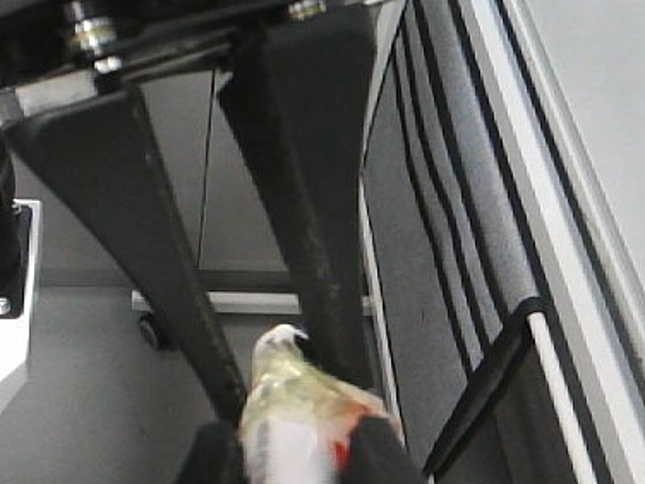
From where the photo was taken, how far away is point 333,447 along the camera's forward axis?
0.110 metres

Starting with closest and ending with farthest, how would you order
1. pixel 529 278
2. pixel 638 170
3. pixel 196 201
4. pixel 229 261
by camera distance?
pixel 638 170 < pixel 529 278 < pixel 196 201 < pixel 229 261

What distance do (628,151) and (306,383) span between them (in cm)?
35.3

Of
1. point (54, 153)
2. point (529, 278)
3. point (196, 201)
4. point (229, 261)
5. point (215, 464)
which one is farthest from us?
point (229, 261)

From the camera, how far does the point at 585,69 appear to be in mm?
492

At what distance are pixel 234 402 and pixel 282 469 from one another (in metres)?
0.053

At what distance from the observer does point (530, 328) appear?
1.793ft

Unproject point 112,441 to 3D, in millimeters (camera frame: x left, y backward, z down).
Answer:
(317, -1255, 302)

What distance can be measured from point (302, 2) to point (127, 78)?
3.4 centimetres

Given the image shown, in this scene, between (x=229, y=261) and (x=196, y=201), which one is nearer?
(x=196, y=201)

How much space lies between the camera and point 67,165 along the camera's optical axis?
0.442ft

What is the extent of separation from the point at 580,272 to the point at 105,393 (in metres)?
0.976

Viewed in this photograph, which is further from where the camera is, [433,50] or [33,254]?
[433,50]

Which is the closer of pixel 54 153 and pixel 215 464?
pixel 215 464

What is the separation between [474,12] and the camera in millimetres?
663

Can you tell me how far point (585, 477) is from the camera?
46.2cm

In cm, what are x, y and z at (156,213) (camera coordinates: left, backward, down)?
(2.8, -14.2, -0.5)

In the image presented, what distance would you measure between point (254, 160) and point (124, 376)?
48.04 inches

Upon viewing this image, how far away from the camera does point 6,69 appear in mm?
142

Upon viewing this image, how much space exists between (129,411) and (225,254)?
0.932ft

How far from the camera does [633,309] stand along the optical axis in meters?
0.421

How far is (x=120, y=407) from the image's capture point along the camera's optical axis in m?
1.294

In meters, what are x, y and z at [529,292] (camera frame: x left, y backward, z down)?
(-0.135, -0.553, 0.033)
